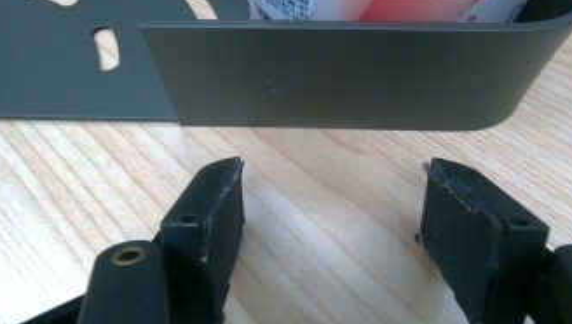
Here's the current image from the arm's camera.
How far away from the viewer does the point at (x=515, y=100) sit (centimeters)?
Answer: Approximately 11.6 centimeters.
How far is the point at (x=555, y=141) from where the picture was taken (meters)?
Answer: It's about 0.122 meters away.
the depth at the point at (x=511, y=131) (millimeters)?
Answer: Roughly 125 millimeters from the viewpoint.
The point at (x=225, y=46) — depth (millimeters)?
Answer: I'd say 98 millimeters.
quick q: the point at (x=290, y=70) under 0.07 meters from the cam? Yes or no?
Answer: no
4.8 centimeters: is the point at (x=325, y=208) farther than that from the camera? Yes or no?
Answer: yes
